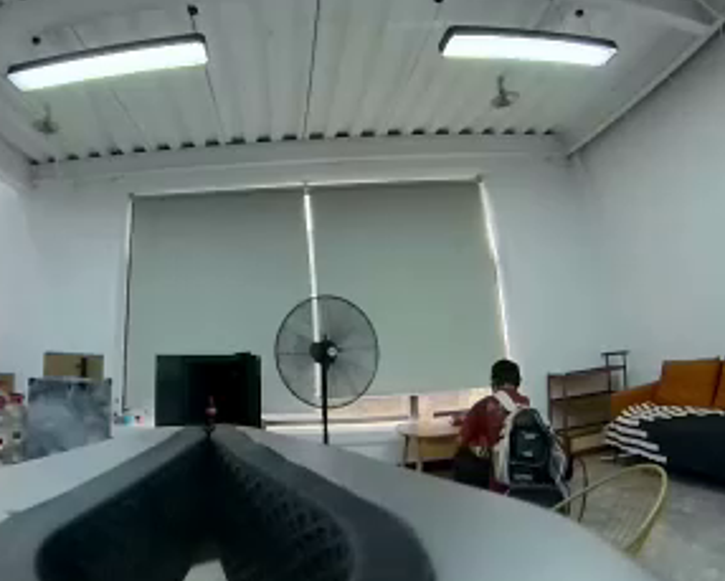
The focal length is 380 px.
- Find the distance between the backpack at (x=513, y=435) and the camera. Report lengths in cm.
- 197.2 centimeters.
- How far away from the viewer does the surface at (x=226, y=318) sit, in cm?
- 317.0 centimeters.
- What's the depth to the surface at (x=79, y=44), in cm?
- 151.4 centimeters.
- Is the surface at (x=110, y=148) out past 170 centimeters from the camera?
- Yes.
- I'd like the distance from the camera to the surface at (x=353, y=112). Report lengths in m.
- 2.964 meters.
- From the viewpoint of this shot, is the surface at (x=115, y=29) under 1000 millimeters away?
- No.
